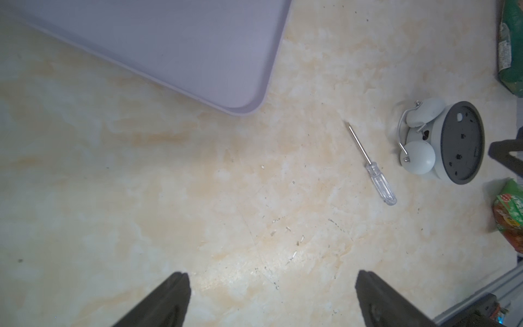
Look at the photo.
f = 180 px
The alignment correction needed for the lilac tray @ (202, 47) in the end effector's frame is 6.4 cm to the left and 11.0 cm up.
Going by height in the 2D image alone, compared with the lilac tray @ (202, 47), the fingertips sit lower.
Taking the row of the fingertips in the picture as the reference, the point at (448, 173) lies above it.
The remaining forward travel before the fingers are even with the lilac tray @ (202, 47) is 15.3 cm.
